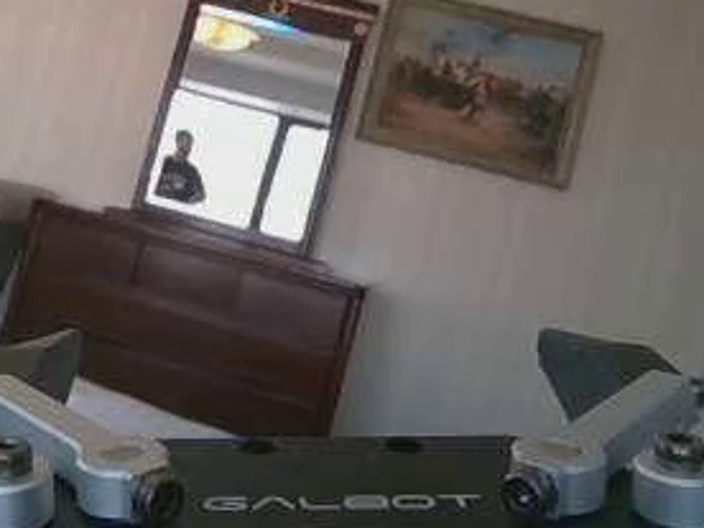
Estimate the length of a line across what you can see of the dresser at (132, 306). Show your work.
Real size ≈ 114.6 cm
Endpoints: (17, 274), (346, 367)
Apparent size = √((346 − 17)² + (367 − 274)²) = 342 px
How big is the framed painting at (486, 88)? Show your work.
Real size ≈ 79.3 cm
Endpoints: (375, 63), (584, 111)
Apparent size = √((584 − 375)² + (111 − 63)²) = 214 px
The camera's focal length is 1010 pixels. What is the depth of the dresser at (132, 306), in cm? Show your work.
Depth = focal length × real size ÷ apparent size = 1010 × 114.6 ÷ 342 = 338.4 cm
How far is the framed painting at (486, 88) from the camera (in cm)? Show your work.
Depth = focal length × real size ÷ apparent size = 1010 × 79.3 ÷ 214 = 374.3 cm
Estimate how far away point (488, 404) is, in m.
3.639
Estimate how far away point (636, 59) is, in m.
3.731
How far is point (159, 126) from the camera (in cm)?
385.4
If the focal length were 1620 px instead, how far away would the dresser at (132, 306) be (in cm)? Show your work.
Depth = focal length × real size ÷ apparent size = 1620 × 114.6 ÷ 342 = 542.8 cm
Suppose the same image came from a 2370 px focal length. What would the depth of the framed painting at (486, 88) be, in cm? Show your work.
Depth = focal length × real size ÷ apparent size = 2370 × 79.3 ÷ 214 = 878.2 cm
